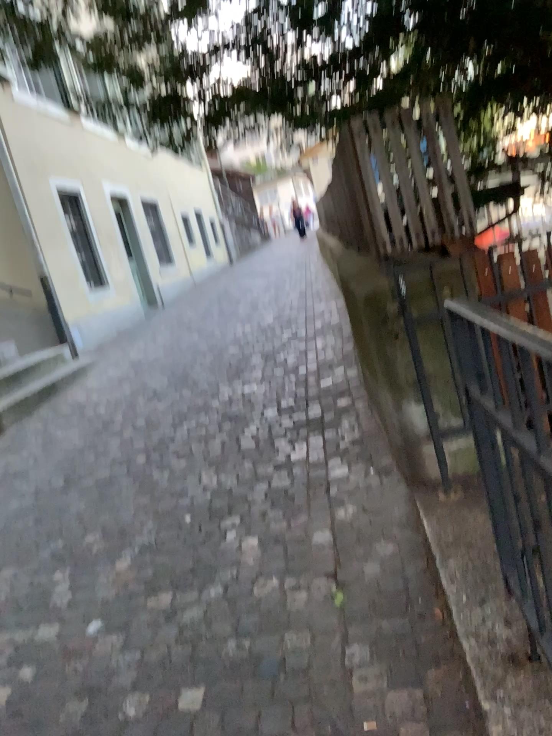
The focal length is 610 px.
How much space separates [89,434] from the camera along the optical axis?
419 cm

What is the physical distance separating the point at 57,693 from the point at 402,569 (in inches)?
48.7

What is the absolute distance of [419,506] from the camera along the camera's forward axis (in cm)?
253

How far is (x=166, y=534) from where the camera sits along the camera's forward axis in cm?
285

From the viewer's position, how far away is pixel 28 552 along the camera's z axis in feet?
9.61

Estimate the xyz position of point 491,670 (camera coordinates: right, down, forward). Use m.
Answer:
(0.53, 0.76, 1.50)

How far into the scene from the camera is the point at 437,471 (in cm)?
256

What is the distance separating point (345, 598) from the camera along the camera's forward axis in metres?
2.07

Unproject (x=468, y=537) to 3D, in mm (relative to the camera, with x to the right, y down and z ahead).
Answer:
(691, 633, 2184)

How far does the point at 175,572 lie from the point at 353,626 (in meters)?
0.88

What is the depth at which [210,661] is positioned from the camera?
1.96m

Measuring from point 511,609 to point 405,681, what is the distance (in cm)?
45

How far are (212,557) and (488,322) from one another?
1.80 metres

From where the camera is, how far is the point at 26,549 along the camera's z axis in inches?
117

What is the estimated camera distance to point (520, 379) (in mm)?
1125

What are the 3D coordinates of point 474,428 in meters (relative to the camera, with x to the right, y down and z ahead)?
(0.44, 0.15, 1.35)
